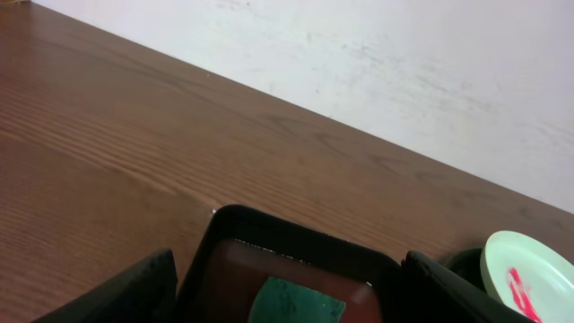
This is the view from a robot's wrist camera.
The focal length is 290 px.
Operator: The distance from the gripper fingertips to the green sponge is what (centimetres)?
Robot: 15.6 cm.
